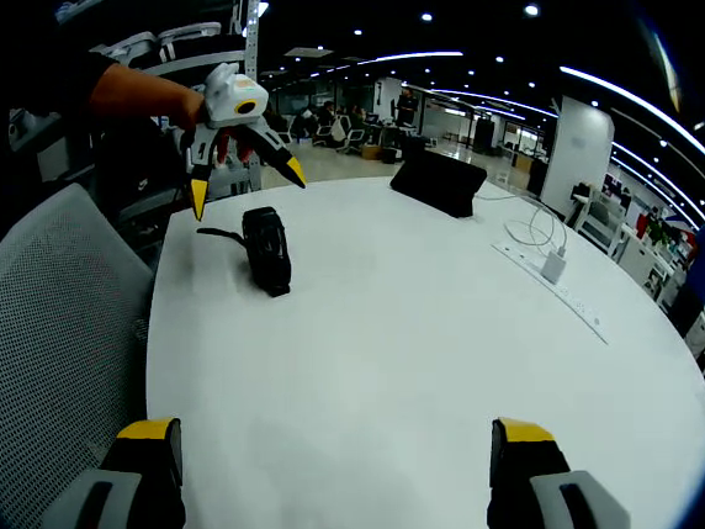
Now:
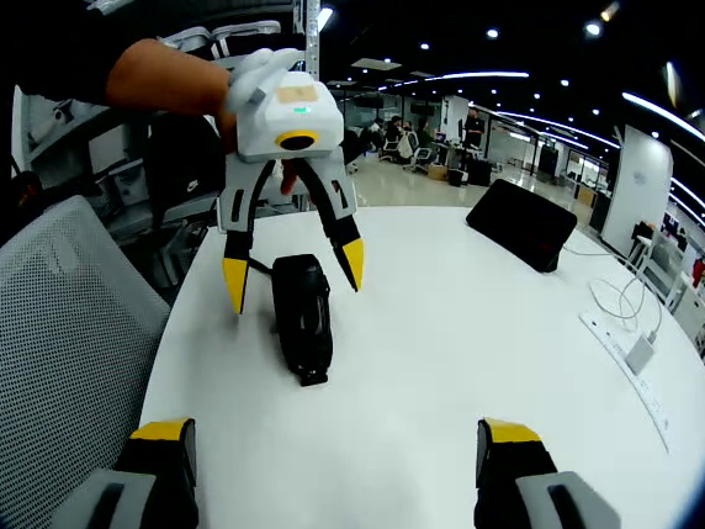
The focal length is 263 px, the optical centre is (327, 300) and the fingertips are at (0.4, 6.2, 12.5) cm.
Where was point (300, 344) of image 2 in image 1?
[270, 264]
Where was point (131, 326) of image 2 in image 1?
[122, 293]
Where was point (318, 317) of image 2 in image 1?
[279, 244]
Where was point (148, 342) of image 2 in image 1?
[137, 303]
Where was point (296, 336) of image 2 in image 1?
[267, 258]
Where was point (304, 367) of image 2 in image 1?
[271, 284]
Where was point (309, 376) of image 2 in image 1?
[276, 290]
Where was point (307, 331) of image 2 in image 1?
[272, 253]
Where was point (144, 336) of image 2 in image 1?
[135, 298]
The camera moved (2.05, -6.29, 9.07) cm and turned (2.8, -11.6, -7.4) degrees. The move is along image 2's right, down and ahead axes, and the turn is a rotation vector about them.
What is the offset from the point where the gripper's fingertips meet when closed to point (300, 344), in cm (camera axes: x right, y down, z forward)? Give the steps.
Match in image 1: (270, 264)
Lens distortion: small
With the camera's turn undone = (270, 264) rotated by (-2.8, 11.6, 7.4) degrees = (328, 274)
Parallax in y = 274 − 344 = -70 px
Pixels from centre = 274 − 300 = -26 px
Depth = (focal length × move down − pixels from centre × move ahead) ÷ parallax = (263 × (-6.29) − (-26) × 9.07) ÷ (-70) = (-1654.27 − (-235.82)) ÷ (-70) = -1418.45 ÷ (-70) = 20.3 cm
Right of the camera ≈ -2.2 cm
Down from the camera ≈ 3.5 cm
From the fingertips = (right, down, depth) − fingertips = (-2.2, 3.5, 20.3) − (0.4, 6.2, 12.5) = (-2.6, -2.7, 7.8) cm
Is that point where the fingertips would close? no
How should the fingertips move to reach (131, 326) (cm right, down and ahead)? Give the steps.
Match in image 1: (122, 293)
Lens distortion: large, but it mostly cancels out here
With the camera's turn undone = (122, 293) rotated by (-2.8, 11.6, 7.4) degrees = (198, 286)
Parallax in x = 198 − 131 = 67 px
Pixels from centre = 198 − 327 = -129 px
Depth = (focal length × move right − pixels from centre × move ahead) ÷ parallax = (263 × 2.05 − (-129) × 9.07) ÷ 67 = (539.15 − (-1170.03)) ÷ 67 = 1709.18 ÷ 67 = 25.5 cm
Right of the camera ≈ -24.1 cm
Down from the camera ≈ 3.2 cm
From the fingertips = (right, down, depth) − fingertips = (-24.1, 3.2, 25.5) − (0.4, 6.2, 12.5) = (-24.5, -3.0, 13.0) cm
Is that point where the fingertips would close? no
